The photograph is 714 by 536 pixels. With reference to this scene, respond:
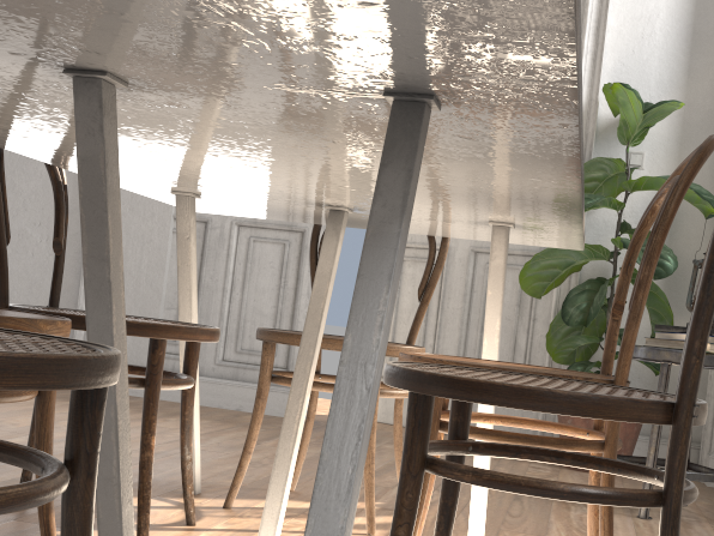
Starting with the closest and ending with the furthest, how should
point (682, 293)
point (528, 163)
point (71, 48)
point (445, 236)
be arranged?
point (71, 48) → point (528, 163) → point (445, 236) → point (682, 293)

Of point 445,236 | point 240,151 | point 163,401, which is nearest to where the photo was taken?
point 240,151

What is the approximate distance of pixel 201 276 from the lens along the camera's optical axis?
16.9 ft

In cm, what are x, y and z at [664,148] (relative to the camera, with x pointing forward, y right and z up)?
(472, 136, 53)

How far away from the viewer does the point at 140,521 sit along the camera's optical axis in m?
2.01

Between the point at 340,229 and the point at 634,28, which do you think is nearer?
the point at 340,229

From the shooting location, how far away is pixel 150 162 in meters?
2.00

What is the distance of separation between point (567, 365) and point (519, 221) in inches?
97.1

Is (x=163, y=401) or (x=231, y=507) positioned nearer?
(x=231, y=507)

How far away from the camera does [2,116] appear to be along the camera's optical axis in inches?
64.8

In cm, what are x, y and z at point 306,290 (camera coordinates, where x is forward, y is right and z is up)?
(504, -24, -11)

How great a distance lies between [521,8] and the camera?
798mm

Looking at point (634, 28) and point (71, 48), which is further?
point (634, 28)

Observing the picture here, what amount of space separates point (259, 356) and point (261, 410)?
247 cm

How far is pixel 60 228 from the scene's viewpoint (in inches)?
94.0

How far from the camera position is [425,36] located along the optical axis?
2.97 ft

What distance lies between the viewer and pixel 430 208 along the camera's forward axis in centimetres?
221

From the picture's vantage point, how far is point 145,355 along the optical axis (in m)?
5.17

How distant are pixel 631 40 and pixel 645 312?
4.00 feet

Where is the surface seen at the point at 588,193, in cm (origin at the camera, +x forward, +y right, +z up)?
(462, 101, 32)

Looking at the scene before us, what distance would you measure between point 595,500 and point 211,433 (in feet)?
9.65

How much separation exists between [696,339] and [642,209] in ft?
11.8

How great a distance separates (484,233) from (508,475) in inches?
55.1
